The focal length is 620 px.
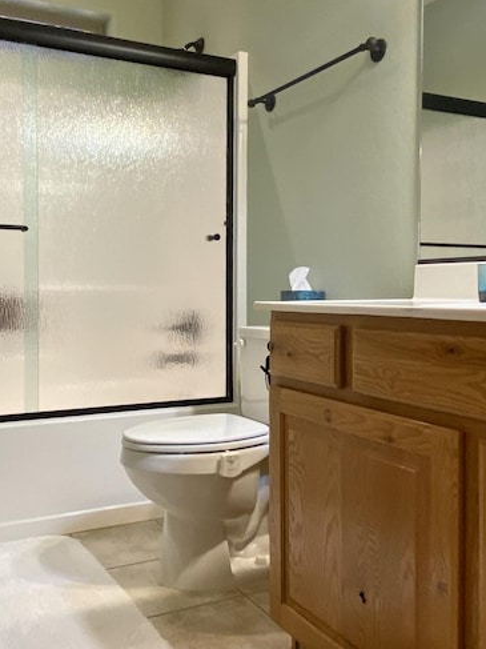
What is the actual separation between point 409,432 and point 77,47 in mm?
1832

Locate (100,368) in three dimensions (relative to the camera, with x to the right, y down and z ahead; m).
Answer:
(-0.54, 0.16, 2.32)

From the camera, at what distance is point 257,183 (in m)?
2.45

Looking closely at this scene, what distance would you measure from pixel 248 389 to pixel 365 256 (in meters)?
0.60

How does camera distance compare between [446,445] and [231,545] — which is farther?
[231,545]

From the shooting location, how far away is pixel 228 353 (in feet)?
8.48

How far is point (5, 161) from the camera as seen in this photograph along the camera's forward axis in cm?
211

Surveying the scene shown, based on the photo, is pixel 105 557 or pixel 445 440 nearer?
pixel 445 440

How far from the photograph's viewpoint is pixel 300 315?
1.35 m

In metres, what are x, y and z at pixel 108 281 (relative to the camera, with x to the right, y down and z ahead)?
(-0.51, -0.16, 2.32)

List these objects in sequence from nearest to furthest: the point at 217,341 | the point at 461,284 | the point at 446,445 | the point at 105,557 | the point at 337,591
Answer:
1. the point at 446,445
2. the point at 337,591
3. the point at 461,284
4. the point at 105,557
5. the point at 217,341

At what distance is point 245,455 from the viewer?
5.45 feet

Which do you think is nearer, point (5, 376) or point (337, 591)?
point (337, 591)

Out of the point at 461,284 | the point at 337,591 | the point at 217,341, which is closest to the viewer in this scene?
the point at 337,591

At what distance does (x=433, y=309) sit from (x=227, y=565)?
3.69ft

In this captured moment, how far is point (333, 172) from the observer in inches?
80.1

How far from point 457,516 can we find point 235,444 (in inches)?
29.5

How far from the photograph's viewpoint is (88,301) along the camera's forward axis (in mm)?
2286

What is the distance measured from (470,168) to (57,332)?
1.46 m

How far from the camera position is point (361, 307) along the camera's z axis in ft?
3.88

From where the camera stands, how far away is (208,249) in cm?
251

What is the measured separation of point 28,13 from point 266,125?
1.44m

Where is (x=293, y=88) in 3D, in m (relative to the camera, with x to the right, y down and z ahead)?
(0.18, -0.84, 2.20)
